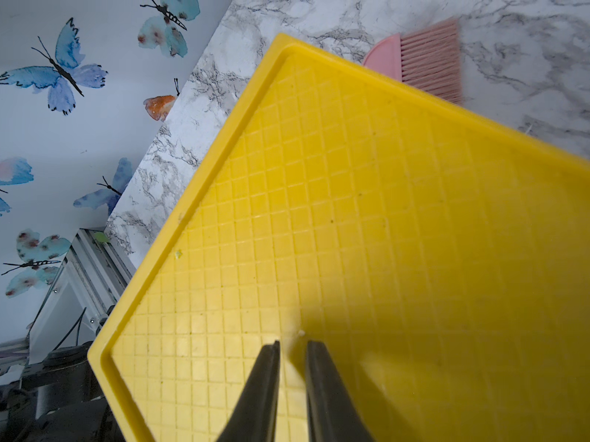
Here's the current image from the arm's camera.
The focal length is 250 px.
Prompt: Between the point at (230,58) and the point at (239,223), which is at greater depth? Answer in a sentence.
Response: Between the point at (230,58) and the point at (239,223), the greater distance from the camera belongs to the point at (230,58).

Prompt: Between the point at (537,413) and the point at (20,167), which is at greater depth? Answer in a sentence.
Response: Between the point at (537,413) and the point at (20,167), the greater distance from the camera belongs to the point at (20,167).

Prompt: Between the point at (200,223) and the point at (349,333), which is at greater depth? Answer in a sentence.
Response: Between the point at (200,223) and the point at (349,333), the greater distance from the camera belongs to the point at (200,223).

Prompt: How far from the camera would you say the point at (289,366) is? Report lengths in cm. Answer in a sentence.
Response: Along the camera's viewing axis, the point at (289,366) is 10.2 cm out.

